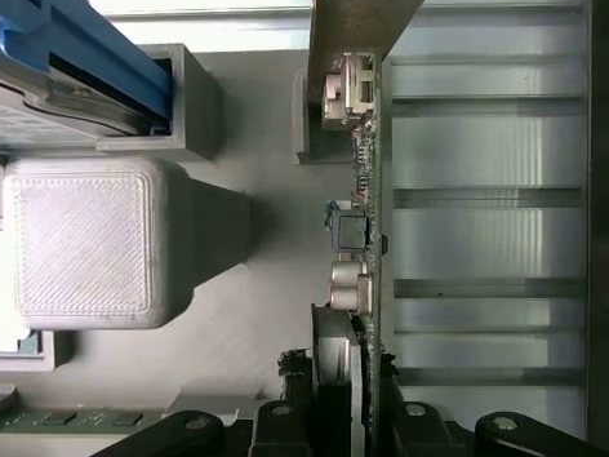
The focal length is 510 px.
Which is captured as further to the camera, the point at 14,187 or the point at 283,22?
the point at 283,22

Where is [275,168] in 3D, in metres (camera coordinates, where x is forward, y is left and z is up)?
(0.221, 0.012, 0.026)

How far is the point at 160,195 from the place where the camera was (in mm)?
83

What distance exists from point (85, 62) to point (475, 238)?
16.8cm

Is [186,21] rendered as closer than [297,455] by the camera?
No

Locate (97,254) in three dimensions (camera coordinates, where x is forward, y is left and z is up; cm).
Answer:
(8.1, 3.3, -0.4)

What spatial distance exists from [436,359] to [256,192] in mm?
109

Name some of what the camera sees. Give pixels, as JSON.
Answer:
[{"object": "gpu", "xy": [364, 176]}]

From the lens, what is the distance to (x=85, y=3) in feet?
0.394

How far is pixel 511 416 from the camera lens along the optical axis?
10.6 cm

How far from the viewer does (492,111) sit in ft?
0.719

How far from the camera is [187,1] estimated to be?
226mm

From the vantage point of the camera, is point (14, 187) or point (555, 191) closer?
point (14, 187)

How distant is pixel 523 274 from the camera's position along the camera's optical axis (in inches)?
8.69

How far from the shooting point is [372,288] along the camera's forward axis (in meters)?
0.130

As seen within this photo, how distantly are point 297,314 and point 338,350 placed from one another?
9.2 cm

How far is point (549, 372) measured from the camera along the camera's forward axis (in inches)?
8.71

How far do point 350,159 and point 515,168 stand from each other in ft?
0.237
